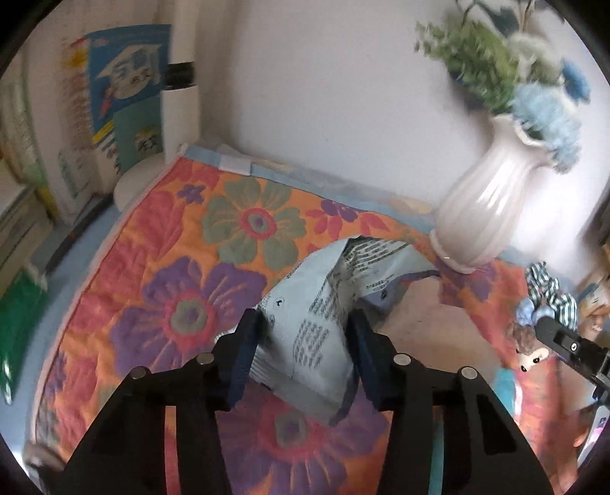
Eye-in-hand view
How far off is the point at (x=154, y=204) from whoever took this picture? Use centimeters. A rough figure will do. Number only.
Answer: 18
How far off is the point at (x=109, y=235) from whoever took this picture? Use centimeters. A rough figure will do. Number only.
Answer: 15
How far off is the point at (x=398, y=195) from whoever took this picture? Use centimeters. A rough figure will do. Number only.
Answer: 31
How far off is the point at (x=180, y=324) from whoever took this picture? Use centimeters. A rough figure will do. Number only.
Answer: 14
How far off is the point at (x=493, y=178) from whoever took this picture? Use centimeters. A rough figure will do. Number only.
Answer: 16
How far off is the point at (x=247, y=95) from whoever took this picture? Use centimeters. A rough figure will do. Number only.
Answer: 25
